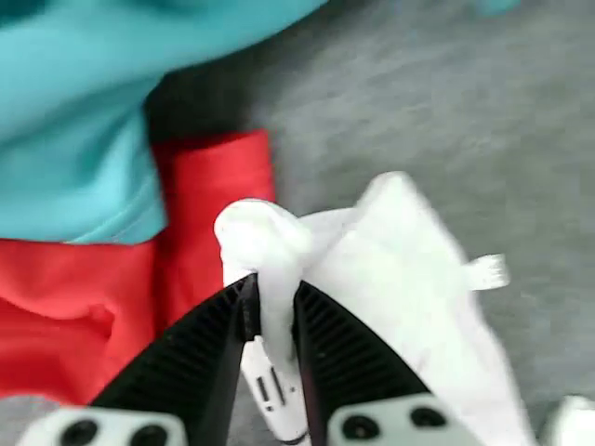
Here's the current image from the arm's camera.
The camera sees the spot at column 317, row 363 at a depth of 0.093 meters.
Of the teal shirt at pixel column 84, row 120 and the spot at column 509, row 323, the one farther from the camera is the spot at column 509, row 323.
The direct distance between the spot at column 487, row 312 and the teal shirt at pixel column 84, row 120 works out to 0.190 meters.
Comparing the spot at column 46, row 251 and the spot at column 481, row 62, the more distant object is the spot at column 481, row 62.
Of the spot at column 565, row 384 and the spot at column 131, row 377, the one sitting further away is the spot at column 565, row 384.
